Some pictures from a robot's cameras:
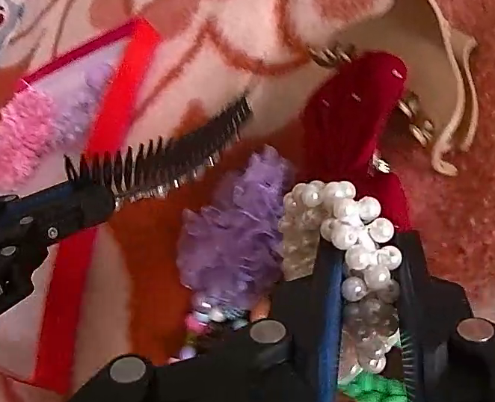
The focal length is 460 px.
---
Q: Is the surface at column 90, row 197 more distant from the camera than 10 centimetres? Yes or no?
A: yes
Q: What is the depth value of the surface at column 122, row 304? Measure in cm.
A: 27.4 centimetres from the camera.
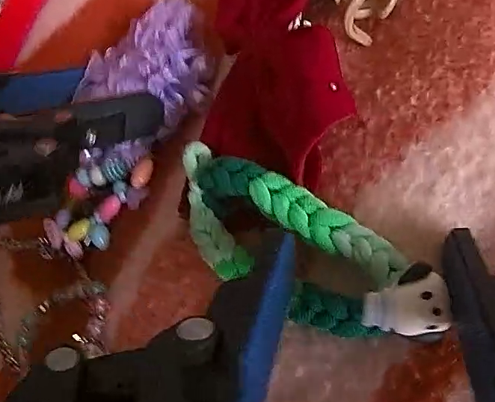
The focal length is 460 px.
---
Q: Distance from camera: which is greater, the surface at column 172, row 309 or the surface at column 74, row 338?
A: Looks like the surface at column 74, row 338.
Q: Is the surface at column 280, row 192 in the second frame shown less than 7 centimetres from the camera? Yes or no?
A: no
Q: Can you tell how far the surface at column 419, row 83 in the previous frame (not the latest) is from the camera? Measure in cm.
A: The surface at column 419, row 83 in the previous frame (not the latest) sits about 17.4 centimetres away.
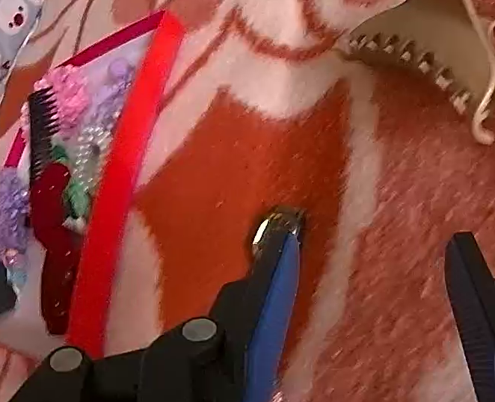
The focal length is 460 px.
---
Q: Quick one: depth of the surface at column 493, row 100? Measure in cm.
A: Maybe 16.9 centimetres.
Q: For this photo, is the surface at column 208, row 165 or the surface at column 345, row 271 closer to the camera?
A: the surface at column 345, row 271
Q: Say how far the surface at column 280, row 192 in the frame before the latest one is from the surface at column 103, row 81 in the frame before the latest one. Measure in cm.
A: ~10.6 centimetres
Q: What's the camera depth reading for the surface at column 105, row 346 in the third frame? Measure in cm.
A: 28.0 centimetres, roughly.
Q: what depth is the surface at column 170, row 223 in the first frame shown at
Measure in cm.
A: Approximately 27.9 centimetres.
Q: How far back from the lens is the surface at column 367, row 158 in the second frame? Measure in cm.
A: It's roughly 13.7 centimetres from the lens.
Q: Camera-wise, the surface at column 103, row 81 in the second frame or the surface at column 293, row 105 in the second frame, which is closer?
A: The surface at column 293, row 105 in the second frame is closer to the camera.
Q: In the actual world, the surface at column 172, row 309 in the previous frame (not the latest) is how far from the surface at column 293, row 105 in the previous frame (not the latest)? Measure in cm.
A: 7.8 centimetres
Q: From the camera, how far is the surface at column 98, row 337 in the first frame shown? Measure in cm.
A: I'd say 27.2 centimetres.
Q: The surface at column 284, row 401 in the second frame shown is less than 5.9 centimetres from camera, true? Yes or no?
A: no
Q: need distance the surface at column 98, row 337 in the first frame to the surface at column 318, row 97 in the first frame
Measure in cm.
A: Estimated: 19.8 centimetres.
